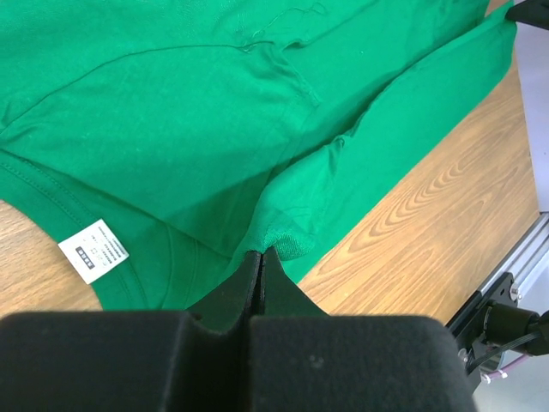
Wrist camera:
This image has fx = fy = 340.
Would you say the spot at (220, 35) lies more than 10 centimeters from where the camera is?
yes
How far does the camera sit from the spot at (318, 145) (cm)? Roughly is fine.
32
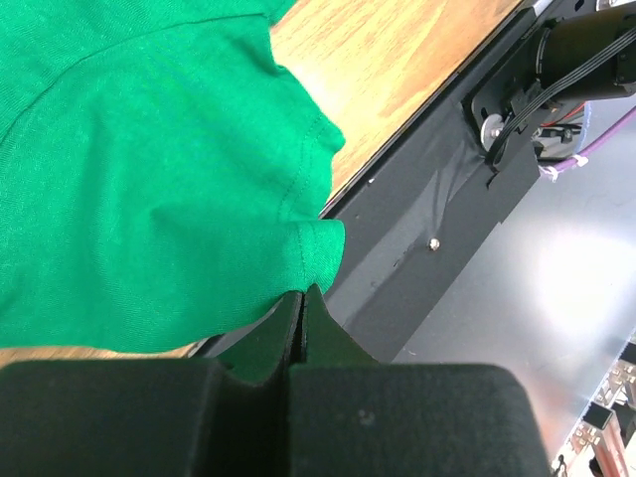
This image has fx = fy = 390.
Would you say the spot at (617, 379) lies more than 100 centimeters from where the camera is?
no
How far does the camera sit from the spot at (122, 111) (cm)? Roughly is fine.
16
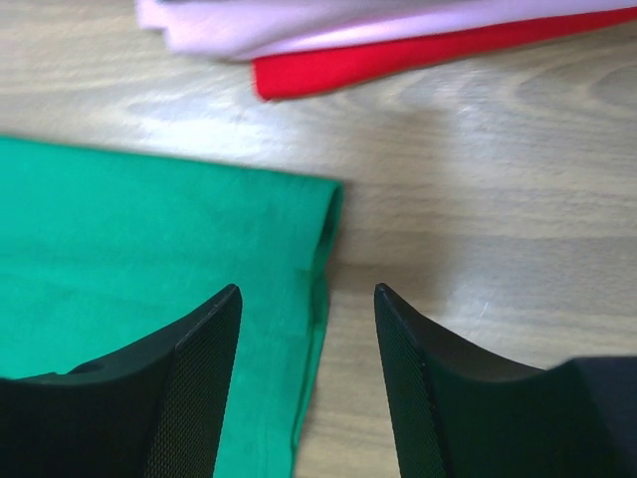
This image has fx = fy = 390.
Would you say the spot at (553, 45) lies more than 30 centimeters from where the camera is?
no
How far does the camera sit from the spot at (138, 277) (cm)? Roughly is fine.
20
